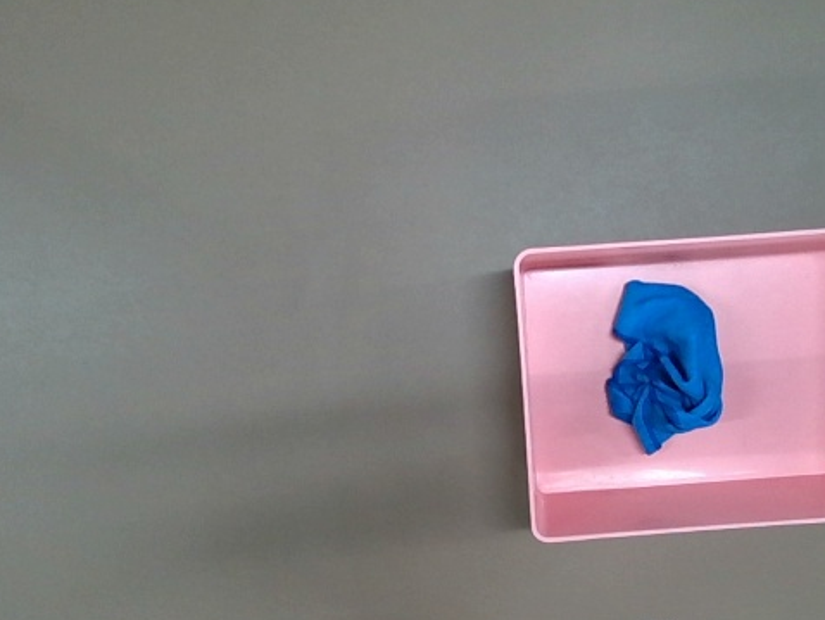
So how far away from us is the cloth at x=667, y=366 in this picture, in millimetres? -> It's 594 millimetres away.
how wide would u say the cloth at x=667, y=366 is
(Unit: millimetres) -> I'd say 94 millimetres.
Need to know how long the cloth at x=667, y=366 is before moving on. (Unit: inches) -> 5.6 inches, roughly.
